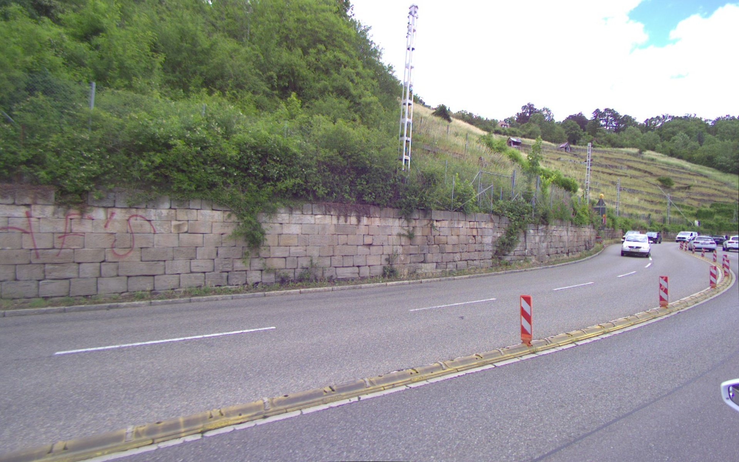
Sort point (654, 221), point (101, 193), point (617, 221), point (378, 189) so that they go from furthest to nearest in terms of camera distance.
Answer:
point (654, 221)
point (617, 221)
point (378, 189)
point (101, 193)

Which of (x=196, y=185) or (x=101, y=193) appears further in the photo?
(x=196, y=185)

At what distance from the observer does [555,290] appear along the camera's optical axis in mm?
10705

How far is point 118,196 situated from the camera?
327 inches

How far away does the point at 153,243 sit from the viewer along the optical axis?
8650mm

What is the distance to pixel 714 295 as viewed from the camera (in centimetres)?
984

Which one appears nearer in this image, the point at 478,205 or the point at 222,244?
the point at 222,244

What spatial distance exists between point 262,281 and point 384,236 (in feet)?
13.7

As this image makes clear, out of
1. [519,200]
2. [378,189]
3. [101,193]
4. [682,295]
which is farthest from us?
[519,200]

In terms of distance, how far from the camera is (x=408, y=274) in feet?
40.7

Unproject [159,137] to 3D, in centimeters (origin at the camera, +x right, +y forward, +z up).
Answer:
(-487, 869, 212)

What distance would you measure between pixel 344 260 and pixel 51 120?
756 centimetres

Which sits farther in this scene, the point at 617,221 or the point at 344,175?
the point at 617,221

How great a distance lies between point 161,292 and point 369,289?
5.07 m

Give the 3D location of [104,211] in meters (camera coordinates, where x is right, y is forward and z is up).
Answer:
(-5.81, 8.22, 0.47)

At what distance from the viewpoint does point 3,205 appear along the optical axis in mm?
7387

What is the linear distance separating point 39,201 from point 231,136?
4.06 meters

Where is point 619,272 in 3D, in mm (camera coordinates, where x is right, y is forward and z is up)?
(10001, 15365, -1503)

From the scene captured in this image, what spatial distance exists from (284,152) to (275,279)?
3.27 meters

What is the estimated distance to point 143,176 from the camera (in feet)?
28.4

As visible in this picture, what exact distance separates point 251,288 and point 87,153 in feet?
14.6

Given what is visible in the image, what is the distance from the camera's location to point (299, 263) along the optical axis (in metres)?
10.6

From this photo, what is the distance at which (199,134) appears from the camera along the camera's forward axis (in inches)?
357
